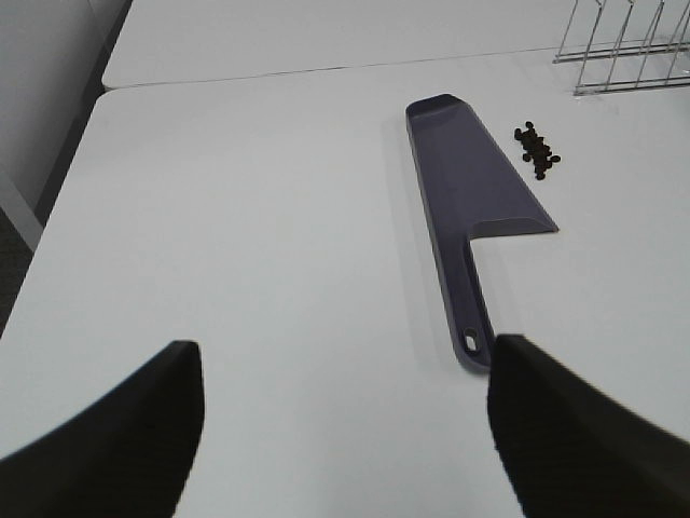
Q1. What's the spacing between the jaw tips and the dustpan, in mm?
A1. It measures 408 mm.

